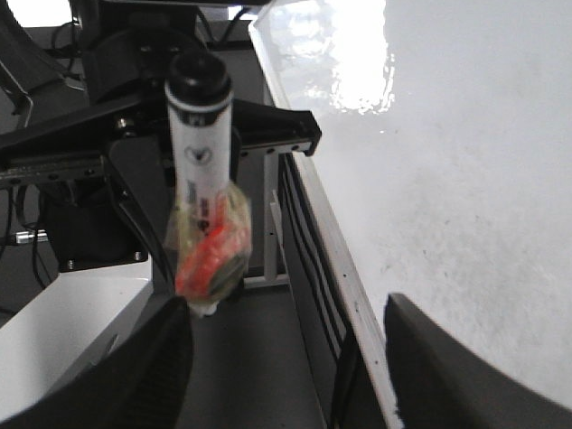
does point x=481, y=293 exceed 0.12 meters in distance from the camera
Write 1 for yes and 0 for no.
1

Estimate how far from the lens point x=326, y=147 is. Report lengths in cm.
Roughly 47 centimeters.

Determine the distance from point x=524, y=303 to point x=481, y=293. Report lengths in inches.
Roughly 1 inch.

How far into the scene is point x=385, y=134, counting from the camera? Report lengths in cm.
Roughly 41 centimeters.

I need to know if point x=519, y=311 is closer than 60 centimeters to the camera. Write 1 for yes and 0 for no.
1

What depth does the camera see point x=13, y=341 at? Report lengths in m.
Roughly 0.47 meters.

